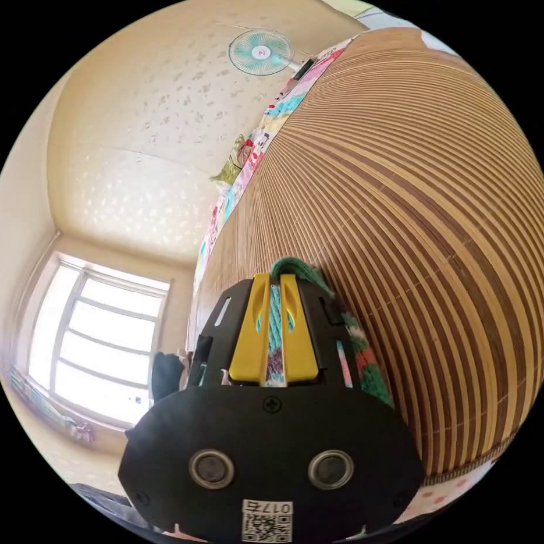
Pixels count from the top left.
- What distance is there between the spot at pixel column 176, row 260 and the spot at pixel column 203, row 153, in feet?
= 6.1
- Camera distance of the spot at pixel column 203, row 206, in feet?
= 6.4
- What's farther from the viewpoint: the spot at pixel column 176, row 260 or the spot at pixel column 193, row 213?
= spot at pixel column 176, row 260
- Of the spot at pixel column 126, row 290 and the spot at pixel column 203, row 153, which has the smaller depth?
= spot at pixel column 203, row 153
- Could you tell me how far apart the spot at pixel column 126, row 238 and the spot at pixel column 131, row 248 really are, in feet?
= 0.7
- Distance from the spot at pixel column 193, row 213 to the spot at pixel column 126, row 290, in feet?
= 5.7
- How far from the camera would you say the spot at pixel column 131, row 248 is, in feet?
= 7.0
